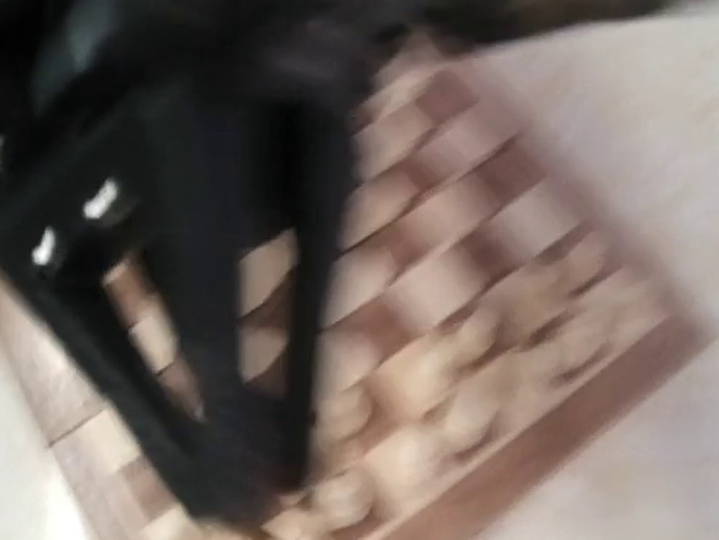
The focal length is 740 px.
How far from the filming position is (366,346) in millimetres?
351

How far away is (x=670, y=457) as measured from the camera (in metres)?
0.345

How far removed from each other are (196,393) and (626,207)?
33.5 centimetres

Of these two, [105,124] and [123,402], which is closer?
[105,124]

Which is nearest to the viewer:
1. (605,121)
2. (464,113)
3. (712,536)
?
(712,536)

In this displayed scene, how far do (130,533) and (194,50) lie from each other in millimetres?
253

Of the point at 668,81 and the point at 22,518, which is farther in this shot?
the point at 668,81

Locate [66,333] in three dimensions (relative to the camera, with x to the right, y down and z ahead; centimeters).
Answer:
(-6.1, 1.3, 15.0)

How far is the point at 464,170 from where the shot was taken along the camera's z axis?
394 millimetres

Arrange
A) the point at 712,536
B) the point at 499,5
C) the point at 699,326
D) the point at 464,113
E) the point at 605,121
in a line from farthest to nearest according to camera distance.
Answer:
the point at 605,121
the point at 464,113
the point at 699,326
the point at 712,536
the point at 499,5

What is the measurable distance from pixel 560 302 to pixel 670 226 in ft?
0.326

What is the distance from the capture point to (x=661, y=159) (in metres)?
0.426

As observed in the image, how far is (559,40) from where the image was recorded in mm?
472

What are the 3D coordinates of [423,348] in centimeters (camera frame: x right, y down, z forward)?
(3.0, 3.7, 35.0)

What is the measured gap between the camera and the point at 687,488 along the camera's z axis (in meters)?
0.337

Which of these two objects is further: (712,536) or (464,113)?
(464,113)

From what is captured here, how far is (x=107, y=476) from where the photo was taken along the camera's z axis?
32.5 centimetres

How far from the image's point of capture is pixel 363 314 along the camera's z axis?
0.358 m

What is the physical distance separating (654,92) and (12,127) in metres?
0.410

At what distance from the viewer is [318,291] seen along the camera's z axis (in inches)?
6.13

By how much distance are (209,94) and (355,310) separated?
0.782 feet

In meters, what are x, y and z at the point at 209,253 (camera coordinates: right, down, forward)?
(-0.027, -0.003, 0.131)

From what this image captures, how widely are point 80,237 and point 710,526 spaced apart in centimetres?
31.9
